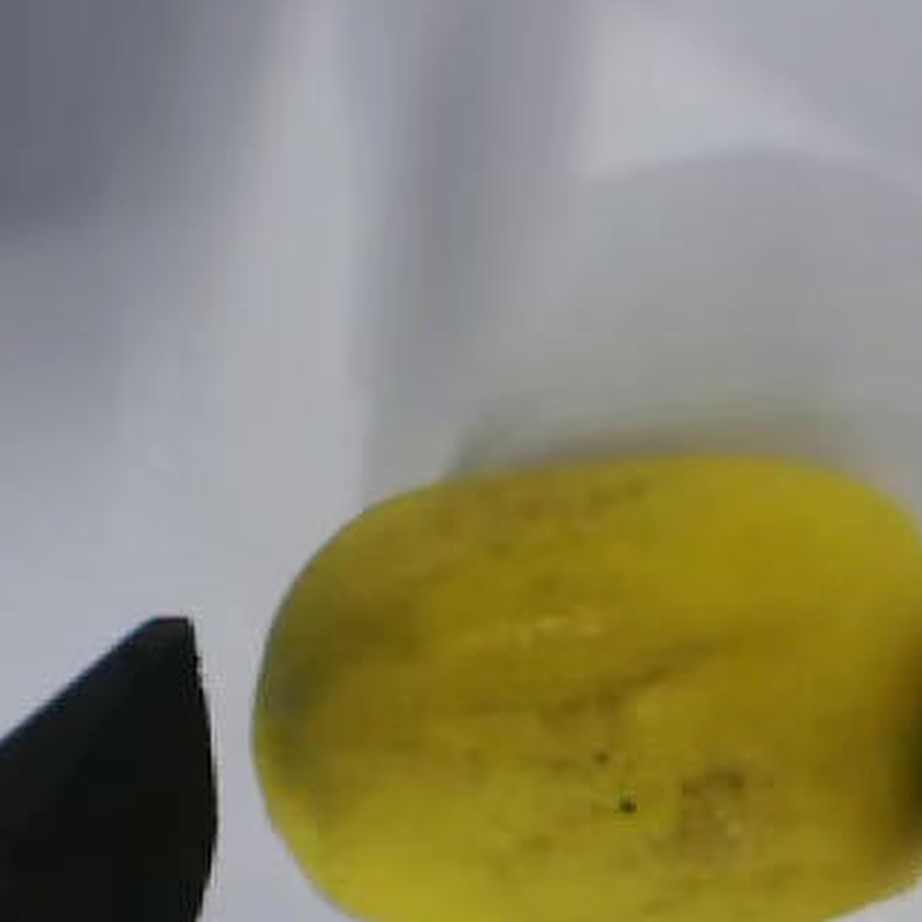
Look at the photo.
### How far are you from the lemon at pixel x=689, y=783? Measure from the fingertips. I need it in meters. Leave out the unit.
0.012

